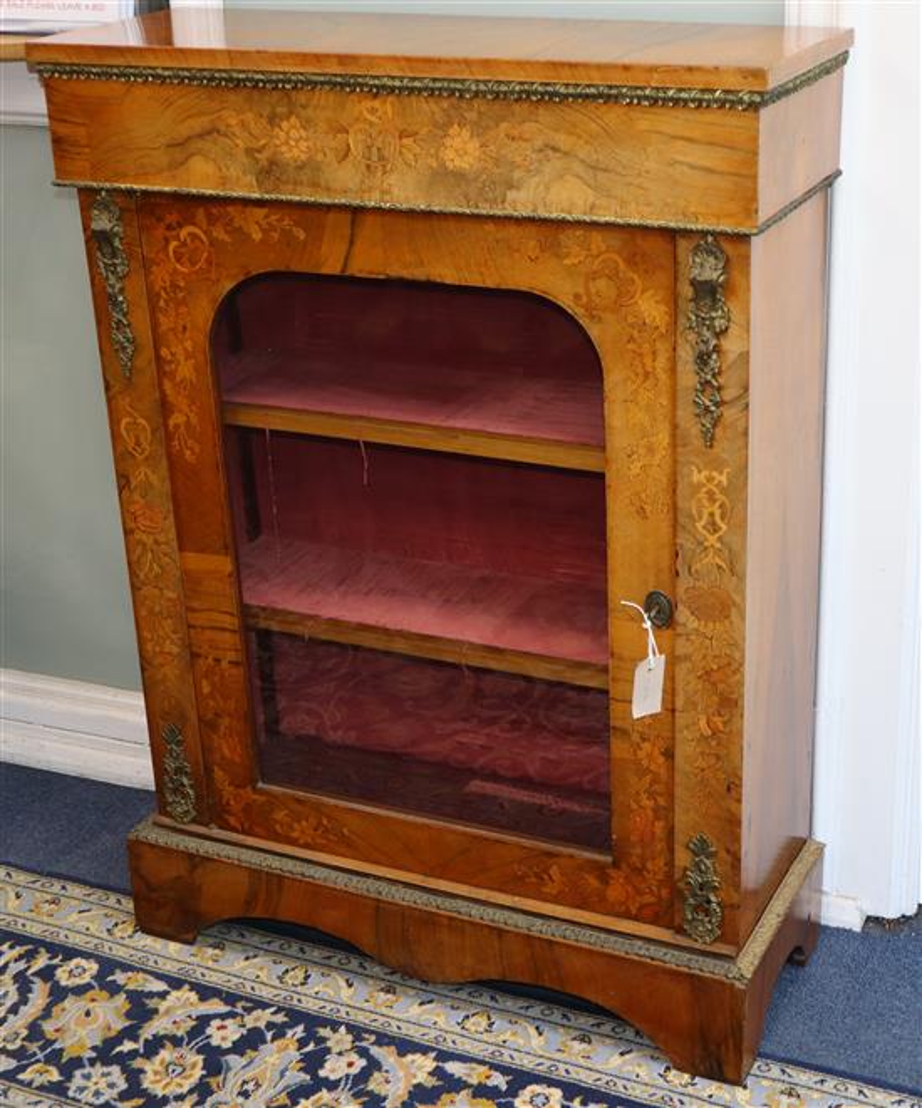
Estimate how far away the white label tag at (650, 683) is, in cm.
151.7
